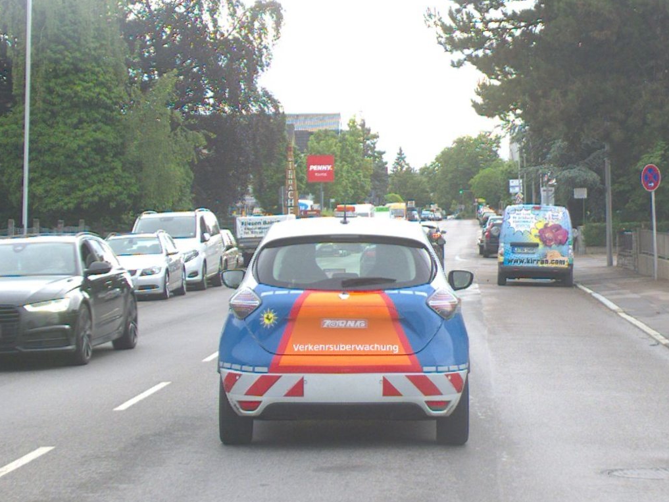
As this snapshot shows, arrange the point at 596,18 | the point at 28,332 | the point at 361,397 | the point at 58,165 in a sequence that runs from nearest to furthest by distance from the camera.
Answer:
the point at 361,397 < the point at 28,332 < the point at 596,18 < the point at 58,165

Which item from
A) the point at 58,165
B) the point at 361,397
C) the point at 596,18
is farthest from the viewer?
the point at 58,165

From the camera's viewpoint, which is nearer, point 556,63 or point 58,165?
point 556,63

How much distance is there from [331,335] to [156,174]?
4952 cm

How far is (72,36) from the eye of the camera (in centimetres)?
6311

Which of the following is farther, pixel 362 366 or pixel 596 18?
pixel 596 18

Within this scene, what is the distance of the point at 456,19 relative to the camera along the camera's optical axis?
188ft

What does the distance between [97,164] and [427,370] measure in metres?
48.7

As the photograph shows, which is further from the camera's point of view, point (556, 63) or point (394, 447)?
point (556, 63)

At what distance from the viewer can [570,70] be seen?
54.1m

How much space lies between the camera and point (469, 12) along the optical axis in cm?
5712

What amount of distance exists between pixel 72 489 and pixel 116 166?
50300mm

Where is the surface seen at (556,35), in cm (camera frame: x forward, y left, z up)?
(5536, -546, 527)

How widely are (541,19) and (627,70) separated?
2.69m

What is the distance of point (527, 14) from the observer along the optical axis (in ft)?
187

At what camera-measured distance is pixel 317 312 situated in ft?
47.2

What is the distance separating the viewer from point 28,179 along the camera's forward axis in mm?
64637

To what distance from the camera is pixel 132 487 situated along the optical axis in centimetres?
1275

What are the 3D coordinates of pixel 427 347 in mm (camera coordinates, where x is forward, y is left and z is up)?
(14360, -592, -608)

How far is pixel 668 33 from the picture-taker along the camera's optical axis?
55466mm

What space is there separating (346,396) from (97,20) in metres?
49.8

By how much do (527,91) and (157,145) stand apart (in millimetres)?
13867

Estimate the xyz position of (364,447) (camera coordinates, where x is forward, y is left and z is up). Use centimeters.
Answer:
(1496, -20, -129)
